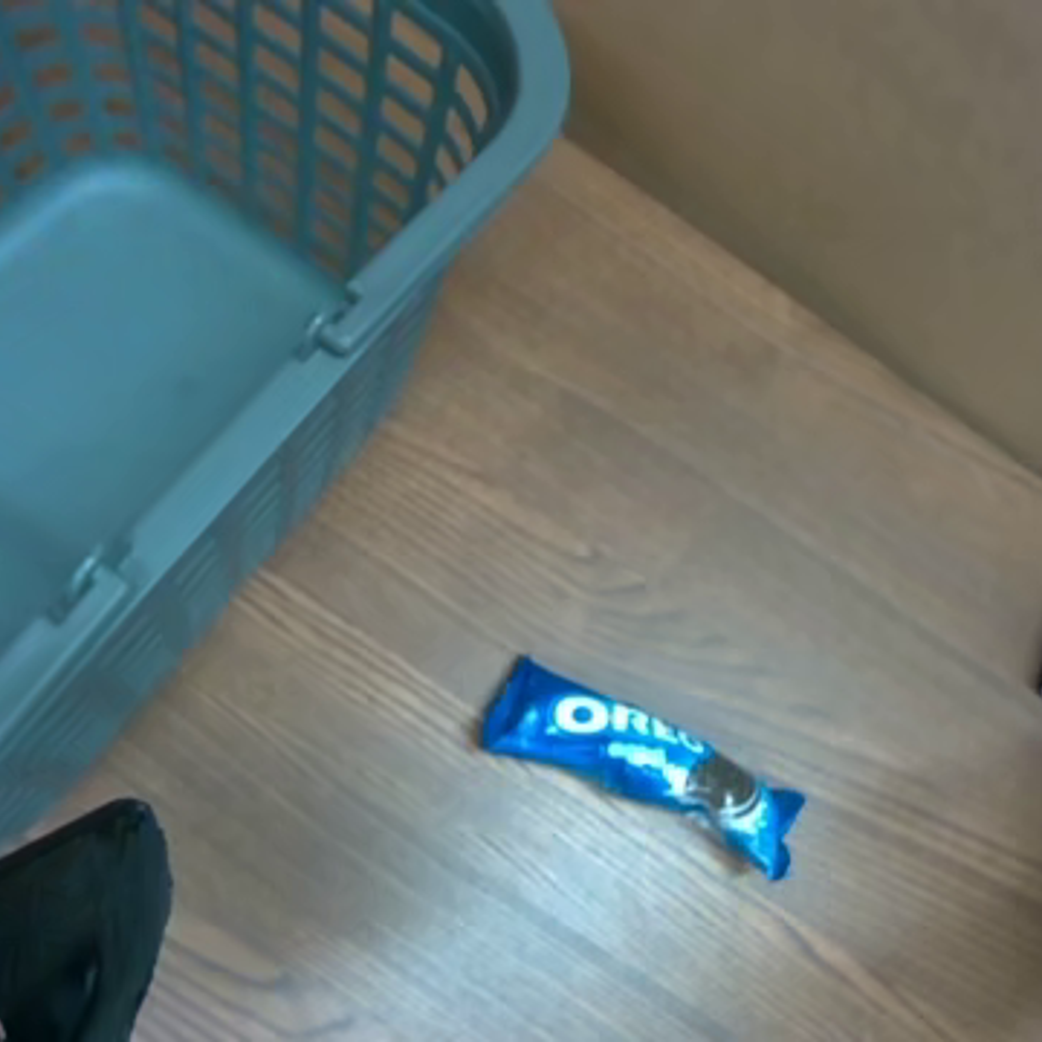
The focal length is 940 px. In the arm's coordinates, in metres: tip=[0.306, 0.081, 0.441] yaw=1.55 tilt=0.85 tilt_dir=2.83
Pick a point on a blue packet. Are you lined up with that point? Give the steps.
Blue packet: pixel (560, 725)
Where the gripper would land if lowered vertically: (376, 858)
Error right in the image ≈ 0.088 m
Error up in the image ≈ 0.071 m
Image right, in the arm's axes = (cos(yaw), sin(yaw)) = (cos(1.55), sin(1.55)) = (0.021, 1.000)
Image up, in the arm's axes = (-sin(yaw), cos(yaw)) = (-1.000, 0.021)
Move = error right × image right + error up × image up = 0.088 × (0.021, 1.000) + 0.071 × (-1.000, 0.021) = (-0.069, 0.089) m
Target = tip + move = (0.306, 0.081) + (-0.069, 0.089) = (0.237, 0.170) m
Length of the move = √((-0.069)² + 0.089²) = 0.113 m
Lined up (within 0.02 m)? 0.113 ≥ 0.02, so no
